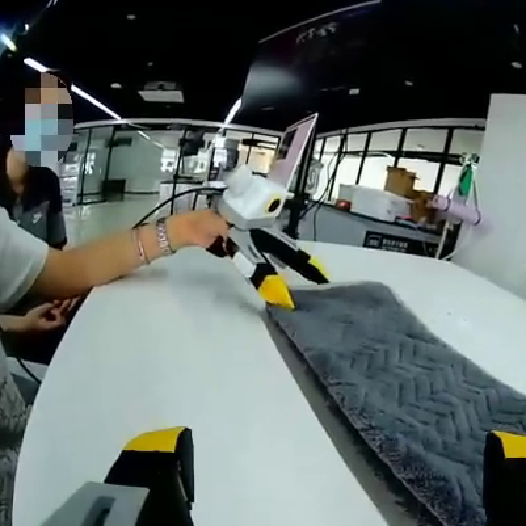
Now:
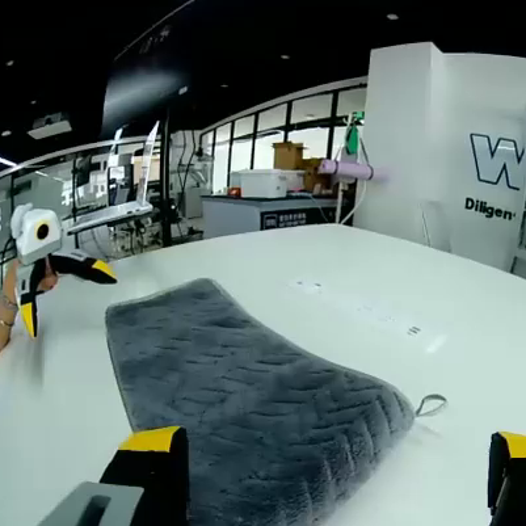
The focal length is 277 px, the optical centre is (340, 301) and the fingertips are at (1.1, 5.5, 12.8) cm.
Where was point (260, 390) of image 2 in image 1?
[476, 407]
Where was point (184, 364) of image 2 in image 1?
[394, 368]
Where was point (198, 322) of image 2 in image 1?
[389, 328]
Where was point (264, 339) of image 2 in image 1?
[463, 361]
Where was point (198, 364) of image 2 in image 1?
[409, 371]
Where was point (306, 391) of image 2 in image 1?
[512, 415]
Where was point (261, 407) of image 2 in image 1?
[482, 423]
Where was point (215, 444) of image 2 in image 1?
[460, 453]
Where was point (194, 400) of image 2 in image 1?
[423, 409]
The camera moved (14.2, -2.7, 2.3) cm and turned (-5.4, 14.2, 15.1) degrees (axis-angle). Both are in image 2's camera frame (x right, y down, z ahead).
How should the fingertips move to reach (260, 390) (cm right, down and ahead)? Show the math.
In image 1: (476, 407)
Lens distortion: too large to triangulate
Depth ~ 20.5 cm
Right of the camera ~ -6.4 cm
Down from the camera ~ 7.0 cm
From the fingertips = (right, down, depth) - fingertips = (-6.4, 7.0, 20.5) - (1.1, 5.5, 12.8) = (-7.5, 1.5, 7.7) cm
Between the fingers? no
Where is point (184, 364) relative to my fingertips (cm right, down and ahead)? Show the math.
In image 1: (394, 368)
Lens distortion: too large to triangulate
Depth ~ 22.1 cm
Right of the camera ~ -14.4 cm
Down from the camera ~ 5.7 cm
From the fingertips = (right, down, depth) - fingertips = (-14.4, 5.7, 22.1) - (1.1, 5.5, 12.8) = (-15.5, 0.2, 9.3) cm
Between the fingers? no
